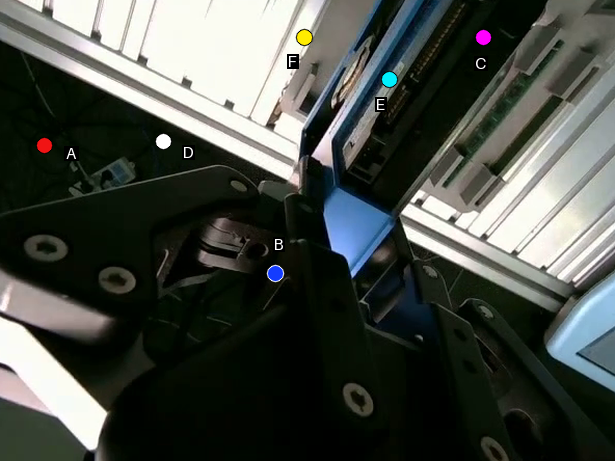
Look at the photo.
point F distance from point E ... 21.9 centimeters
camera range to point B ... 10.0 centimeters
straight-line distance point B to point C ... 9.0 centimeters
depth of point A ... 125.0 centimeters
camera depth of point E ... 13.3 centimeters
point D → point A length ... 38.0 centimeters
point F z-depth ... 32.4 centimeters
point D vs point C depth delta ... 111.3 centimeters
